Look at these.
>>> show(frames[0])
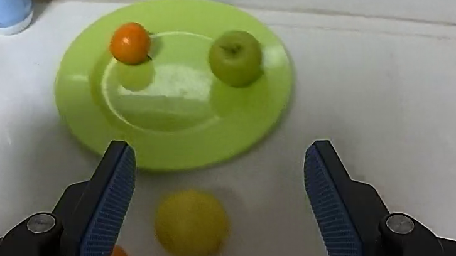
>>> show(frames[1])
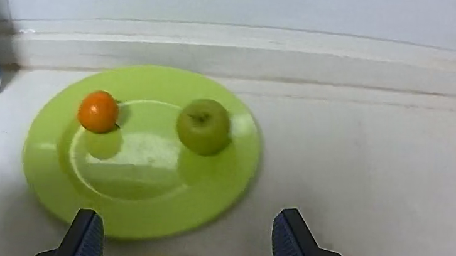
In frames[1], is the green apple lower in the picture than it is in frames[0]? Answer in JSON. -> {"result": "yes"}
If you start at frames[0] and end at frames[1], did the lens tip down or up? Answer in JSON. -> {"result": "up"}
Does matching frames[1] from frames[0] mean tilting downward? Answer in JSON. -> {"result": "no"}
